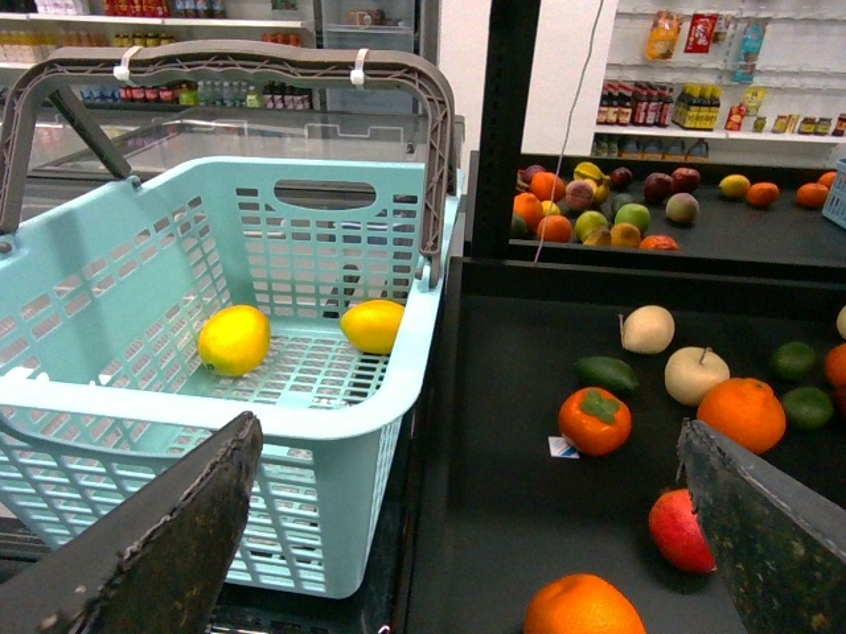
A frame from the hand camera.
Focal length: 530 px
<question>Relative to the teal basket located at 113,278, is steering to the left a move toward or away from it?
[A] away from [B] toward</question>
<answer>B</answer>
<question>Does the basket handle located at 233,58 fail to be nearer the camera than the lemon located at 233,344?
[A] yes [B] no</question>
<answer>B</answer>
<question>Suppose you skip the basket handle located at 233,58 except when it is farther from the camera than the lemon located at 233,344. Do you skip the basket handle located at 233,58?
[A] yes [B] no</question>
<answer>A</answer>
